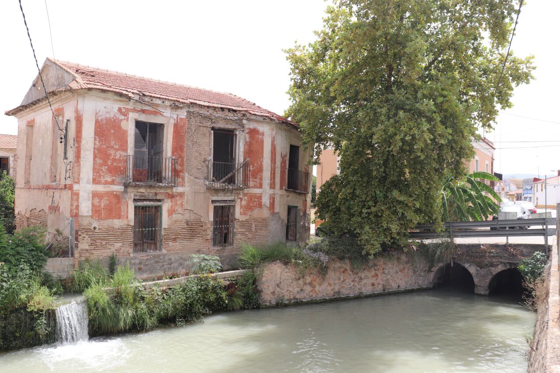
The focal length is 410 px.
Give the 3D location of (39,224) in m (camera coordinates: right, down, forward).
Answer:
(-8.63, 1.37, 14.87)

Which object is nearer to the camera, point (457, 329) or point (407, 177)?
point (457, 329)

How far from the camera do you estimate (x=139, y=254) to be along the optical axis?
14180 millimetres

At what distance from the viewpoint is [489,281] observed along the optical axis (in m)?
17.3

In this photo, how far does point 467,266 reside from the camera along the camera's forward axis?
1767 centimetres

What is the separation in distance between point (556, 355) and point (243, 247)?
11.4 meters

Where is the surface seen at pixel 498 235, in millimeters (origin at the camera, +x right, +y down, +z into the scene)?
(8958, 2009, 16969)

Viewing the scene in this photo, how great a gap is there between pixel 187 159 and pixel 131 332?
20.8 ft

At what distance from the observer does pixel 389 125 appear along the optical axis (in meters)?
14.4

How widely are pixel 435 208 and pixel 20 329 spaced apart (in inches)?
555

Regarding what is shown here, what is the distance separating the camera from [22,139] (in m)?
16.9

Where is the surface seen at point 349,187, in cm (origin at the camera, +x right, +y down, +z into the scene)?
(277, 5, 1644)

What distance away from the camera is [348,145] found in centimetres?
1594

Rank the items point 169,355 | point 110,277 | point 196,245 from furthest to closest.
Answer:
point 196,245 → point 110,277 → point 169,355

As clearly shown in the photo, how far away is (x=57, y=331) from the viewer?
1066 cm

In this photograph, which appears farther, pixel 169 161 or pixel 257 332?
pixel 169 161

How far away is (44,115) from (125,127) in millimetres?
3831

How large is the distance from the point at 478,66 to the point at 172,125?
483 inches

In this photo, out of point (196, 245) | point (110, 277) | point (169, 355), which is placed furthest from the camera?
point (196, 245)

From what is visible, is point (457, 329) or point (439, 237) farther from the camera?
point (439, 237)

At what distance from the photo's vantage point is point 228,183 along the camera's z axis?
1642 centimetres

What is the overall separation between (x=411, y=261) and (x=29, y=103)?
1666 cm

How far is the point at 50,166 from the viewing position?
1445cm
